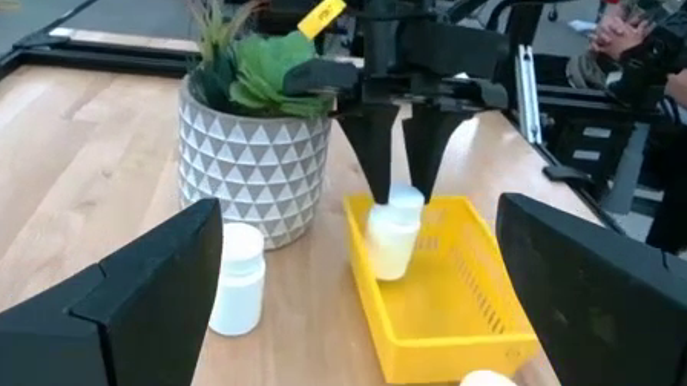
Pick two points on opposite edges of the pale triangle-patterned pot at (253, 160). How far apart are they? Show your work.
Real size ≈ 12.5 cm
Opposite edges: (179, 151), (321, 190)
Size in the image = √((321 - 179)² + (190 - 151)²) = 147 px
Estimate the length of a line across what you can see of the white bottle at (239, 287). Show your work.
Real size ≈ 8.0 cm
Opposite edges: (232, 336), (248, 226)
Size in the image = √((248 - 232)² + (336 - 226)²) = 111 px
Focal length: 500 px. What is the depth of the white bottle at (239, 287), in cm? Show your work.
Depth = focal length · real size / size in the image = 500 · 8.0 / 111 = 36.0 cm
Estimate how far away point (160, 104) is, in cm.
65.8
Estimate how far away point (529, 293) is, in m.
0.093
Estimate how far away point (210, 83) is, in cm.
38.3
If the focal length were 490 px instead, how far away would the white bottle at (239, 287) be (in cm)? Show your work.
Depth = focal length · real size / size in the image = 490 · 8.0 / 111 = 35.3 cm
